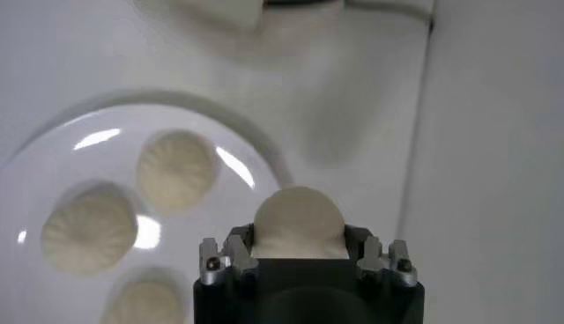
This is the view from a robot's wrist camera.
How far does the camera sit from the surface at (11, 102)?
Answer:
approx. 12.7 inches
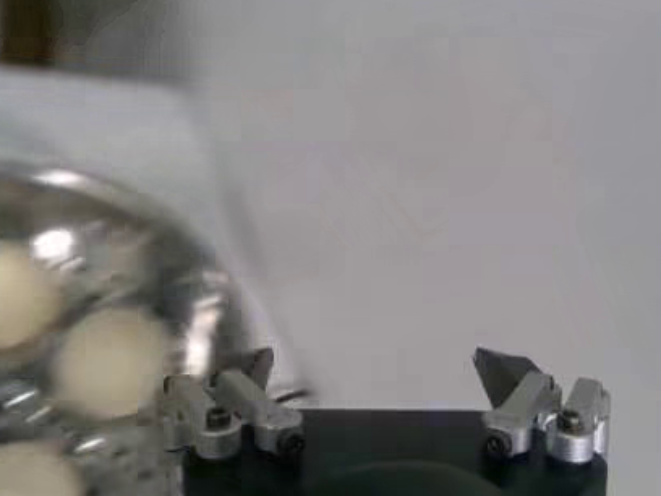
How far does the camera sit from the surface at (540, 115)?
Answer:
approx. 13.8 inches
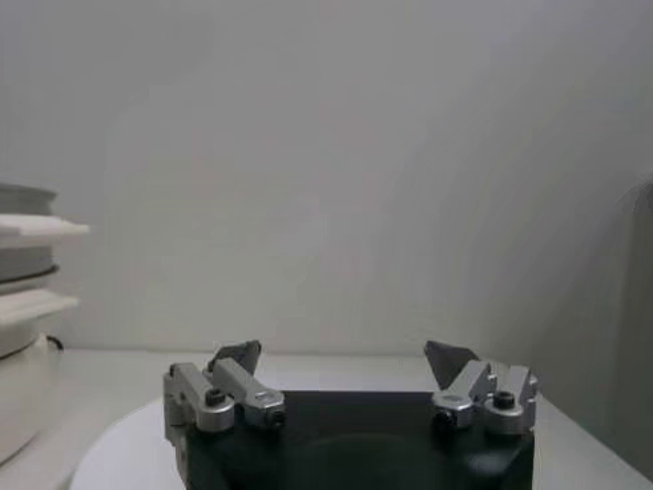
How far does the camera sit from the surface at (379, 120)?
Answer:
approx. 25.4 inches
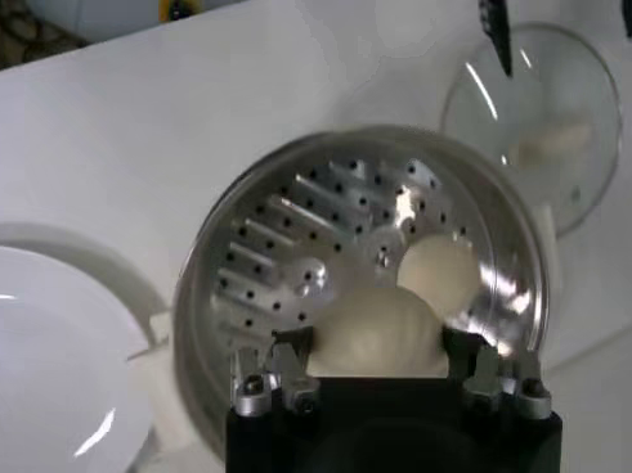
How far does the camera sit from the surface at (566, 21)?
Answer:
approx. 20.6 inches
